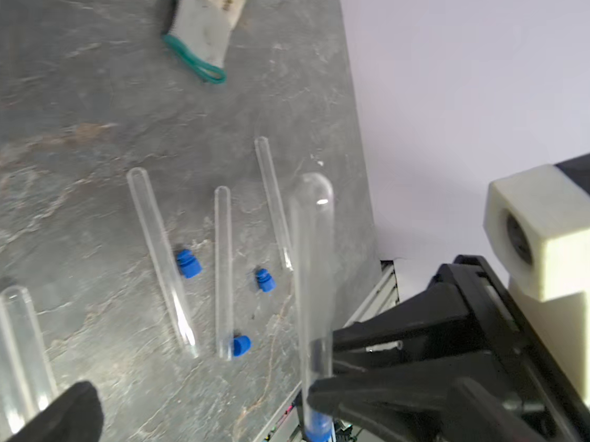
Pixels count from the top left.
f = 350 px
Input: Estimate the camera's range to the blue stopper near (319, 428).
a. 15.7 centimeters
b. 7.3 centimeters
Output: a.
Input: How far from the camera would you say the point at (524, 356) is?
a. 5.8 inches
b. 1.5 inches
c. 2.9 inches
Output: a.
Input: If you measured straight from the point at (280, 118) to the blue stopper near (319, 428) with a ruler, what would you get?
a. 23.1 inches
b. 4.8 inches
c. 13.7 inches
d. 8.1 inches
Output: c.
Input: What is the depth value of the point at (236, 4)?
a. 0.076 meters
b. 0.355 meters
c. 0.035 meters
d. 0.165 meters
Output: b.
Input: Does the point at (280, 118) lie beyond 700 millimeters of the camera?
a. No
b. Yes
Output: a.
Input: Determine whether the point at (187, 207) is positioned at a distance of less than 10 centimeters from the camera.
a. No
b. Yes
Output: a.
